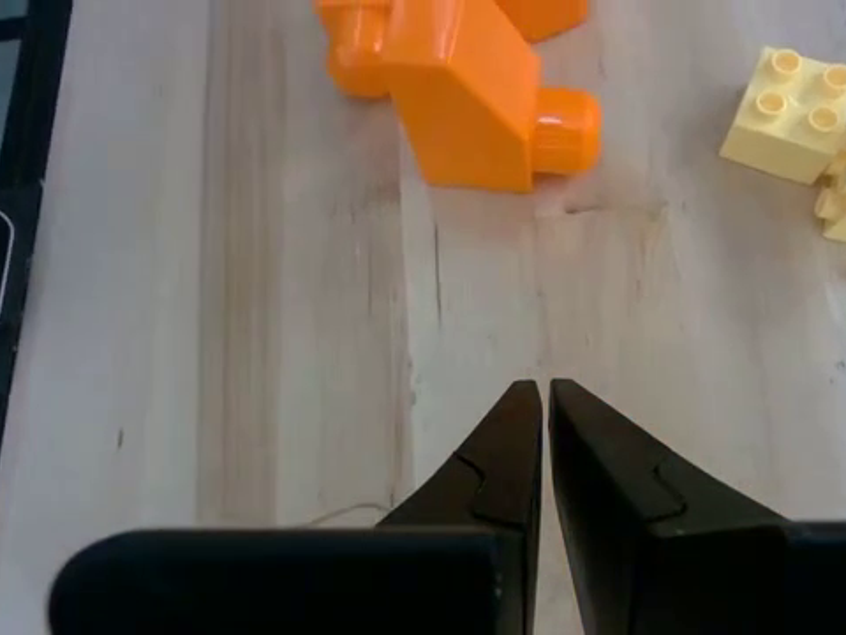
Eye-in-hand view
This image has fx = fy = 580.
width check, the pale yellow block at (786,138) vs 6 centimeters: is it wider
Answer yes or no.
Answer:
no
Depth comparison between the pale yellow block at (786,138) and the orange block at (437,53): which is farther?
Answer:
the pale yellow block
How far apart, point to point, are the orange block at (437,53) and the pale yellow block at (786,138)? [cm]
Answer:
around 10.8 centimeters
